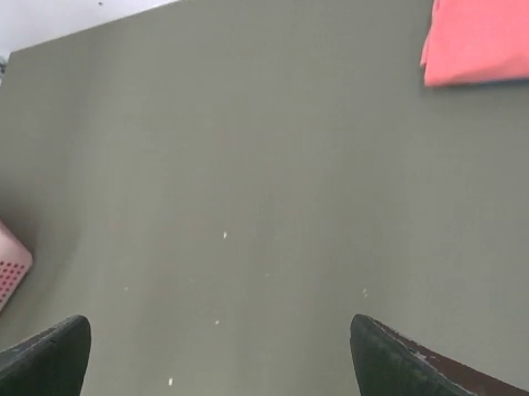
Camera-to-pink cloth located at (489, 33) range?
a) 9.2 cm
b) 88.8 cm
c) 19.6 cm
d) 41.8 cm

d

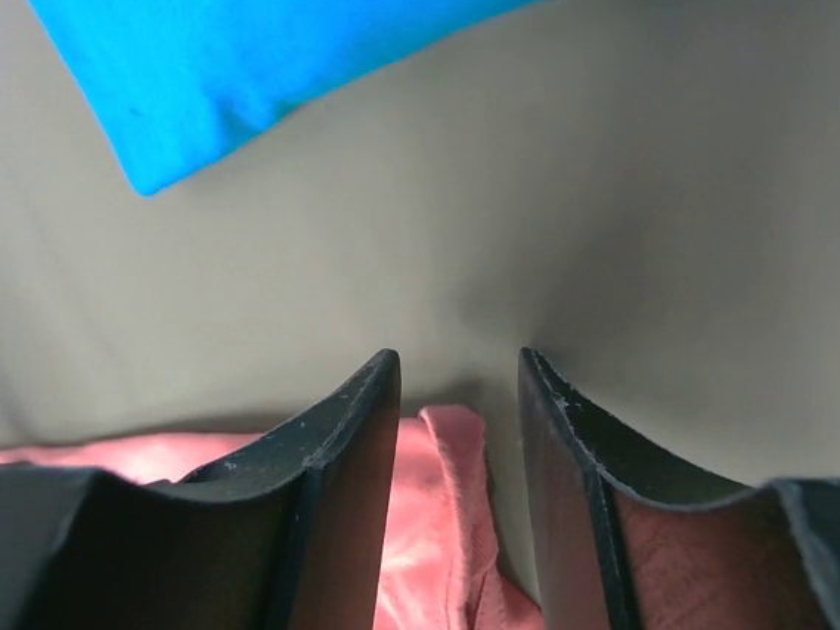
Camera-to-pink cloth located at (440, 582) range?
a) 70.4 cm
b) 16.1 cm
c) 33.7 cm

b

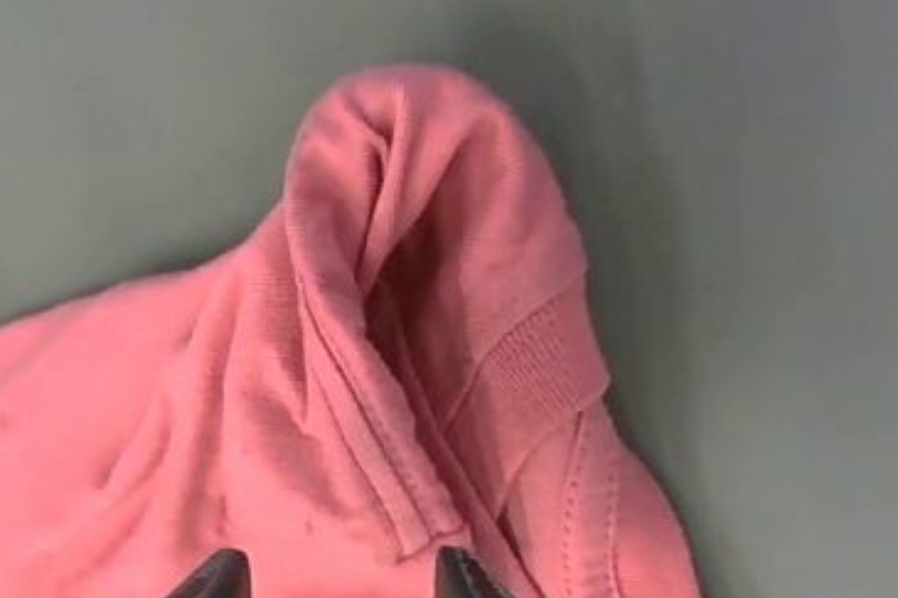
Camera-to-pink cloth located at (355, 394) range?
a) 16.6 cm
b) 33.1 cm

a

